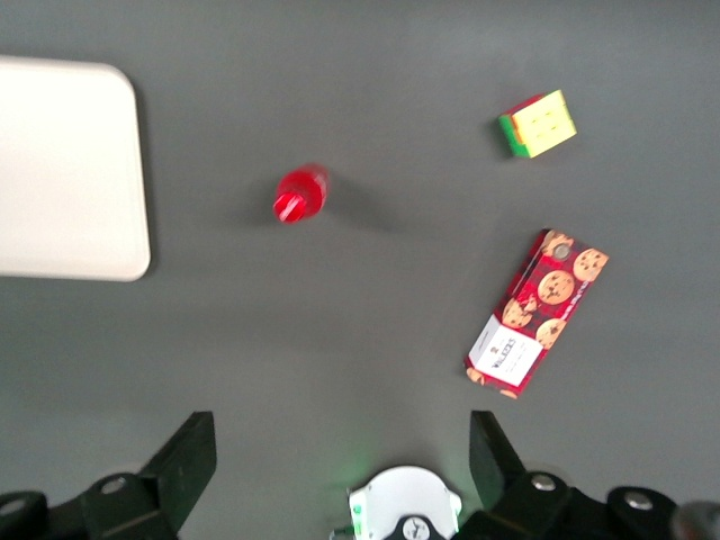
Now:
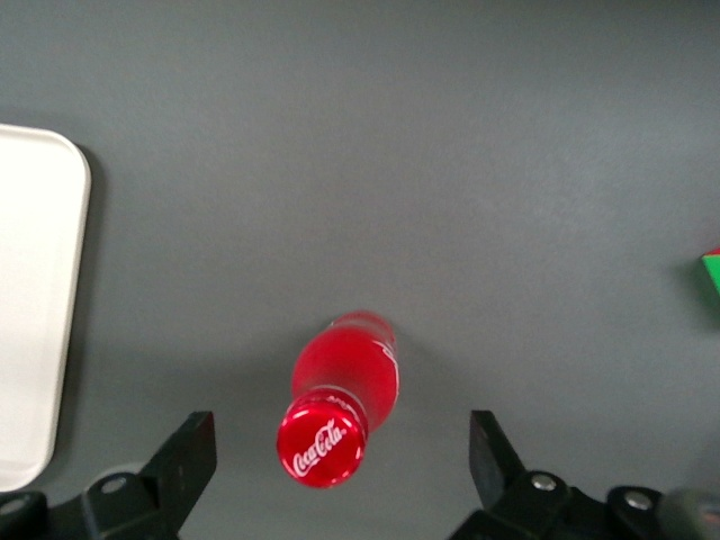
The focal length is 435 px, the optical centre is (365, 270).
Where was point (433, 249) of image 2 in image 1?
[346, 123]
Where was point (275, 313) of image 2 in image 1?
[260, 168]
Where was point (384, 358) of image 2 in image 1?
[316, 182]
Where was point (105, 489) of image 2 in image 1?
on the gripper
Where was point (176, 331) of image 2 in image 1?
[205, 183]
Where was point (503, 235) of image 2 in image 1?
[386, 111]
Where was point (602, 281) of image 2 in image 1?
[444, 135]
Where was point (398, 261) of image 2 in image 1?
[327, 132]
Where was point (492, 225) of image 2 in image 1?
[379, 106]
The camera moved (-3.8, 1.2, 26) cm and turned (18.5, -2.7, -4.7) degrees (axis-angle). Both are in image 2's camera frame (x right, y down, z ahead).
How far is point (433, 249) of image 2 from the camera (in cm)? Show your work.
Match in image 1: (346, 123)
Lens distortion: small
Without the rotation = (346, 123) rotated by (-18.5, 2.7, 4.7) degrees = (373, 268)
Parallax in x = 373 - 433 = -60 px
Pixels from centre = 373 - 365 = 8 px
Depth = (focal length · move right - pixels from centre · move ahead) / parallax = (435 · (-3.8) - 8 · 26) / (-60) = (-1653 - 208) / (-60) = -1861 / (-60) = 31.0 cm
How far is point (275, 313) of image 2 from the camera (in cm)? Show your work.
Match in image 1: (260, 168)
Lens distortion: small
Without the rotation = (260, 168) rotated by (-18.5, 2.7, 4.7) degrees = (287, 303)
Parallax in x = 287 - 275 = 12 px
Pixels from centre = 287 - 365 = -78 px
Depth = (focal length · move right - pixels from centre · move ahead) / parallax = (435 · (-3.8) - (-78) · 26) / 12 = (-1653 - (-2028)) / 12 = 375 / 12 = 31.2 cm
